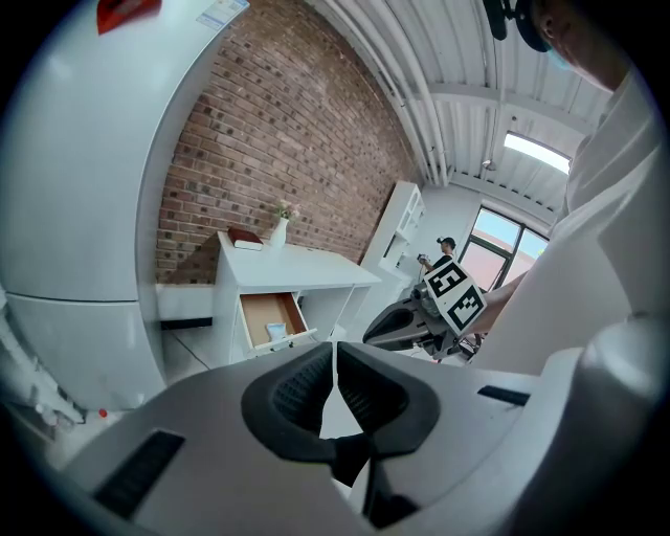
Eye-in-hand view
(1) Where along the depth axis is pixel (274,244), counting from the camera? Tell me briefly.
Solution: 1.07 m.
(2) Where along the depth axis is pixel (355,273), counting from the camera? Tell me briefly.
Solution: 1.41 m.
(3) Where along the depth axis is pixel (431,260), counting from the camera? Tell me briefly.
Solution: 2.95 m.
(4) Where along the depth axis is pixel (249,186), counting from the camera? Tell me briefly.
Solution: 0.91 m.
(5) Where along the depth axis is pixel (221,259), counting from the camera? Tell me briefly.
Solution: 0.79 m.
